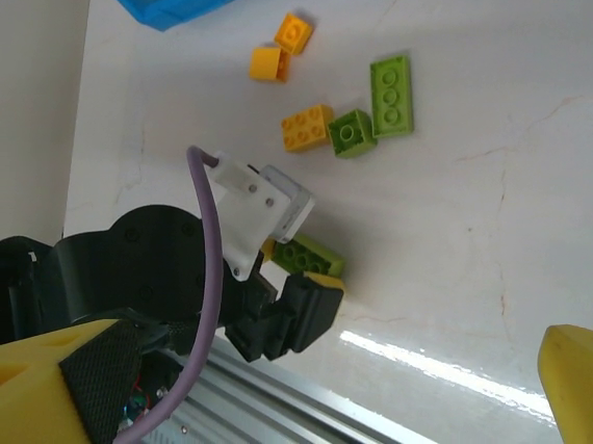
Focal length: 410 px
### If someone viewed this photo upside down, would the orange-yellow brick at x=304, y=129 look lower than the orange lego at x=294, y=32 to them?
No.

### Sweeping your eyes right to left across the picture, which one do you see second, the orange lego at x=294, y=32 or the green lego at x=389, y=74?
The orange lego.

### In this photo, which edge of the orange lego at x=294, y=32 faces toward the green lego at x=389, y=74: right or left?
Right.

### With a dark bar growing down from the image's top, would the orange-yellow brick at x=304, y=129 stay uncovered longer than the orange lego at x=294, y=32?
Yes.

